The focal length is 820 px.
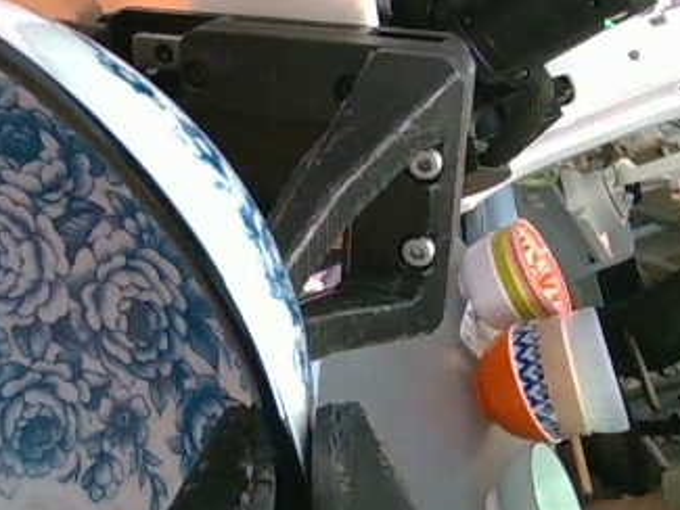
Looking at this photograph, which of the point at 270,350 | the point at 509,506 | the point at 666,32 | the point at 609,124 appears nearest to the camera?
the point at 270,350

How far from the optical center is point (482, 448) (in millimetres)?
814

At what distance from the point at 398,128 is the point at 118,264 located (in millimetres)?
66

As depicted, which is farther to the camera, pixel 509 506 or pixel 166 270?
pixel 509 506

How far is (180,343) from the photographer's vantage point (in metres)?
0.119

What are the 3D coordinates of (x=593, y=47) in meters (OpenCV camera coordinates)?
(0.106, -0.087, 0.341)

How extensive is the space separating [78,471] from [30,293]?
29 millimetres

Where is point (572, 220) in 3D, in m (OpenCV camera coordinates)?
(0.420, -0.066, 1.520)

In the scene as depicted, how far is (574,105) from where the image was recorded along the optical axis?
1.137 ft

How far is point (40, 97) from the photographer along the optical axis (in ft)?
0.241

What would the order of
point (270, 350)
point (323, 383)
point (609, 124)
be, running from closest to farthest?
point (270, 350) → point (609, 124) → point (323, 383)

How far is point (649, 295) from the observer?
2.804 metres

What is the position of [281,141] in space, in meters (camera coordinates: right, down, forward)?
(-0.014, -0.028, 0.199)

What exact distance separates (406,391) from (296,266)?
0.593m

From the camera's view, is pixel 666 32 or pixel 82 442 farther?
pixel 666 32

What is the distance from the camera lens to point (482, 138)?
31.9cm

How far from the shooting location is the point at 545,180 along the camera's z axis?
1.444 m

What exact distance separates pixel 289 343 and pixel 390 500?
0.86 inches

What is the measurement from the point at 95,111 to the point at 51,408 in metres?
0.074

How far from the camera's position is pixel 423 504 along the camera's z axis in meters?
0.671

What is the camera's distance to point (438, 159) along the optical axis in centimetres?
17.8

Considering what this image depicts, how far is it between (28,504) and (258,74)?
10.6 centimetres

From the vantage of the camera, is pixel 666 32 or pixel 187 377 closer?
pixel 187 377
